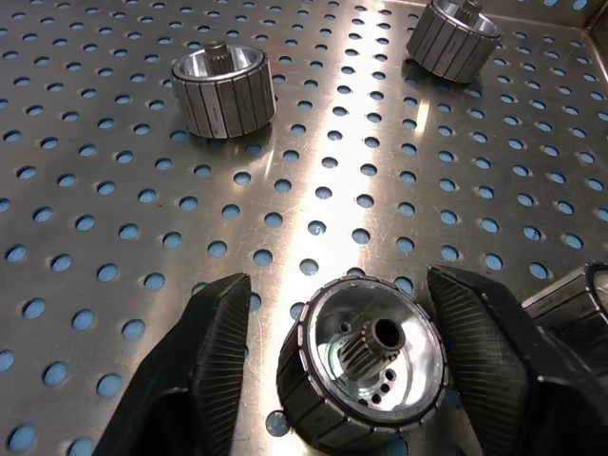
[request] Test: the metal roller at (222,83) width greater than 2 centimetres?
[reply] Yes
